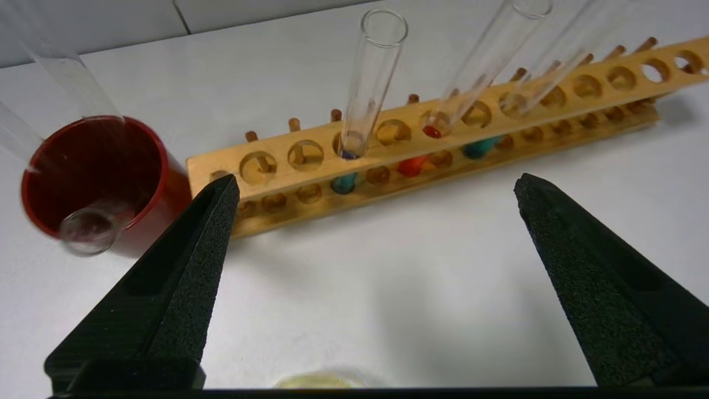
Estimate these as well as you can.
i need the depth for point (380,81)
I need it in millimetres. 155 mm
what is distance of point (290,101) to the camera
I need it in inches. 13.2 in
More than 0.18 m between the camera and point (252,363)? yes
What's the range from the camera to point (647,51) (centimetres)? 26.6 cm
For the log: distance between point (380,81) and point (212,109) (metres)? 0.226 m
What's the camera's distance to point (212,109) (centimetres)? 32.9 cm
